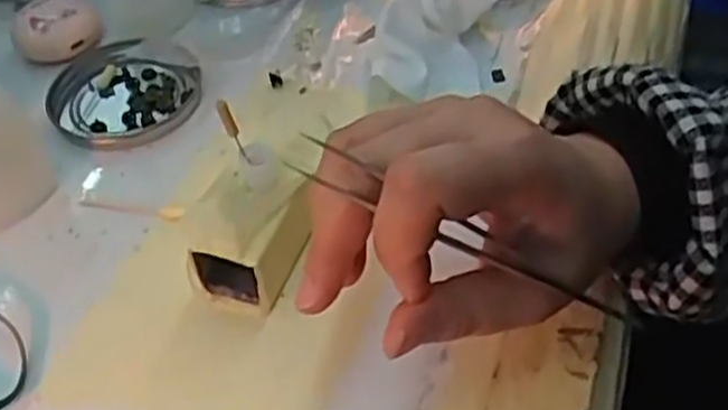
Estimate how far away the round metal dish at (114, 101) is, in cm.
45.8
